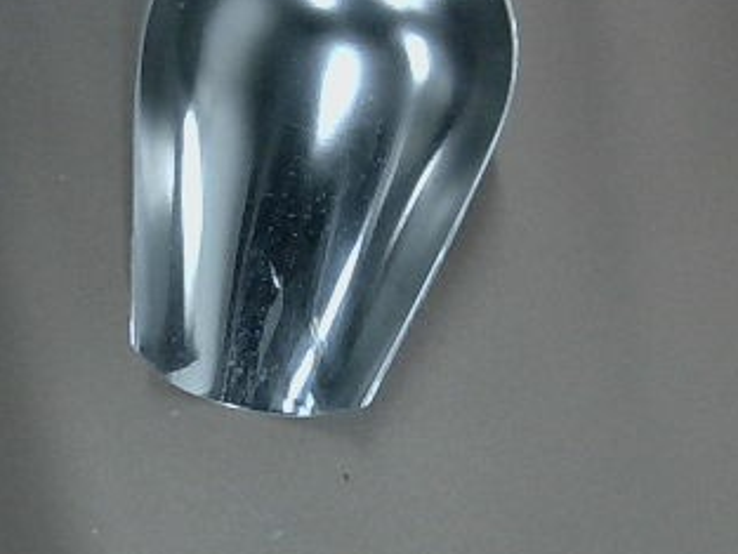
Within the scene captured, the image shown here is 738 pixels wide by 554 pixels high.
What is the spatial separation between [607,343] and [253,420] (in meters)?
0.108

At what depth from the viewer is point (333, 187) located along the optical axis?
30.1 cm

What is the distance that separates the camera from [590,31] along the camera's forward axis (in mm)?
337

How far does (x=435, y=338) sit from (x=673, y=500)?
0.289 feet

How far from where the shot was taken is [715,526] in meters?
0.343

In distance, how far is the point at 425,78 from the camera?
0.981 ft

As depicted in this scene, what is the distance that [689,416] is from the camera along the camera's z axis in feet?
1.120

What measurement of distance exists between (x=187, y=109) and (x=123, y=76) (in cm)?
3.5

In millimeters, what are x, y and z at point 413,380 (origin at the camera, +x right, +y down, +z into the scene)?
(13, 31, 330)

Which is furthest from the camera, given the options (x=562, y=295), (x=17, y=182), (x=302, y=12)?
(x=562, y=295)

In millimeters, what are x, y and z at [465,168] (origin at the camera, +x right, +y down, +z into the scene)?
(26, -29, 306)

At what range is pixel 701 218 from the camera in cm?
34.2

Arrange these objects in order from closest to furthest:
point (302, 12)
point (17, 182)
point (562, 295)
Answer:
1. point (302, 12)
2. point (17, 182)
3. point (562, 295)

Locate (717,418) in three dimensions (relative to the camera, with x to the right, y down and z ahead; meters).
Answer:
(0.104, 0.043, 0.343)

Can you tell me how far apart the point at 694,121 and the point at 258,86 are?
13.3cm

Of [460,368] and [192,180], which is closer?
[192,180]

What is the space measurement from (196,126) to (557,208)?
11.1cm

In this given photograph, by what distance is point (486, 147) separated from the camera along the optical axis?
30.5 cm

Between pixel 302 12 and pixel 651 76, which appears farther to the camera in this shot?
pixel 651 76

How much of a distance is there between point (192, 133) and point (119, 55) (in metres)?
0.042

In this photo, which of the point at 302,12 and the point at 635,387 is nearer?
the point at 302,12

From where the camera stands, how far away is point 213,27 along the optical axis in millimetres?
291

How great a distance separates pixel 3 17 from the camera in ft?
1.029
